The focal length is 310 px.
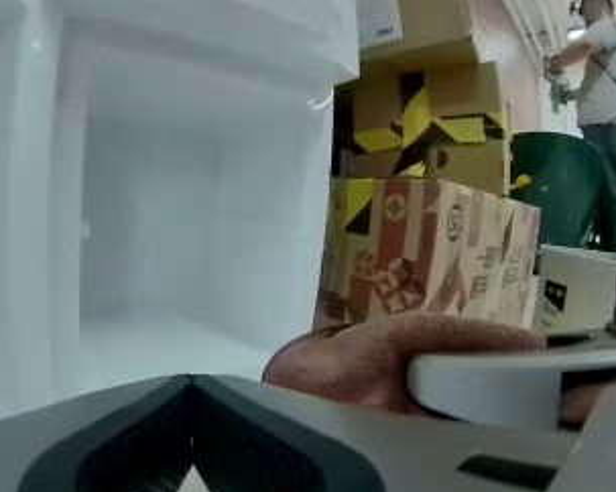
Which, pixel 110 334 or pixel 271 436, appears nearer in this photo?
pixel 271 436

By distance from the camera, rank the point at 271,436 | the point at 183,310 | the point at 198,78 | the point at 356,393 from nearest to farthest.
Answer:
the point at 271,436 < the point at 356,393 < the point at 198,78 < the point at 183,310

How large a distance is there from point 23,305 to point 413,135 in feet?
2.145

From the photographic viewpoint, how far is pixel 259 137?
370 millimetres

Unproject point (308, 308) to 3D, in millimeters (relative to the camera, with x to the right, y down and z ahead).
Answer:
(1, 72, 366)

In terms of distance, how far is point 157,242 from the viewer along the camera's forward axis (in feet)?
1.258

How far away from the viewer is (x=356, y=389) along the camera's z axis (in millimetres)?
159

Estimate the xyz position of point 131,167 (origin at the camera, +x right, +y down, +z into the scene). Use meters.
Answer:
(-0.222, -0.103, 0.340)

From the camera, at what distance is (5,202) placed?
119mm

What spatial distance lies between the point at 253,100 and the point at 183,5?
0.138 m

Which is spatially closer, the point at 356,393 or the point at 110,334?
the point at 356,393

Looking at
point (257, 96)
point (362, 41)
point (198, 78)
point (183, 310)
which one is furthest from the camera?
point (362, 41)

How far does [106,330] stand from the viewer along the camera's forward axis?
328 mm

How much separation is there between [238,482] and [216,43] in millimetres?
288

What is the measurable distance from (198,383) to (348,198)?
44.3 centimetres

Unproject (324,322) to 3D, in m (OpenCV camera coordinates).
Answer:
(0.031, 0.134, 0.557)

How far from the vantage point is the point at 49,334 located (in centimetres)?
16.8

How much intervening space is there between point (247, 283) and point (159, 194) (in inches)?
6.73

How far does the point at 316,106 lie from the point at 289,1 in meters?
0.123

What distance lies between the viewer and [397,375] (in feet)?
0.517

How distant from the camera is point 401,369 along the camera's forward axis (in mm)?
159

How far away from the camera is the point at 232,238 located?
421 millimetres

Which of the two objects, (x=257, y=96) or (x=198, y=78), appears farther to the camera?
(x=257, y=96)
